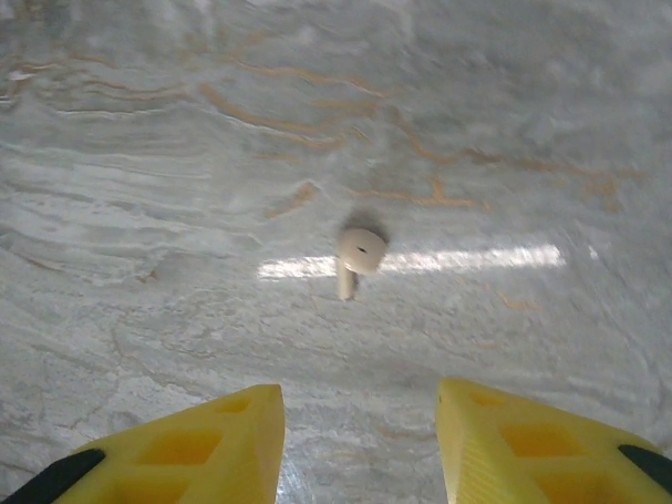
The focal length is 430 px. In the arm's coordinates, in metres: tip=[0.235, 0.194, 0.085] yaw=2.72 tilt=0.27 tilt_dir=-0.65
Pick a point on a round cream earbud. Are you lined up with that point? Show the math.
Round cream earbud: pixel (360, 248)
Going straight down, the gripper lands at: (410, 262)
Offset right in the image ≈ -0.017 m
Offset up in the image ≈ 0.004 m
Image right, in the arm's axes = (cos(yaw), sin(yaw)) = (cos(2.72), sin(2.72)) = (-0.912, 0.409)
Image up, in the arm's axes = (-sin(yaw), cos(yaw)) = (-0.409, -0.912)
Move = offset right * image right + offset up * image up = -0.017 * (-0.912, 0.409) + 0.004 * (-0.409, -0.912) = (0.014, -0.011) m
New position = tip + move = (0.235, 0.194) + (0.014, -0.011) = (0.249, 0.183) m
Length of the move = sqrt(0.014^2 + (-0.011)^2) = 0.018 m
Lined up (within 0.02 m)? 0.018 < 0.02, so yes
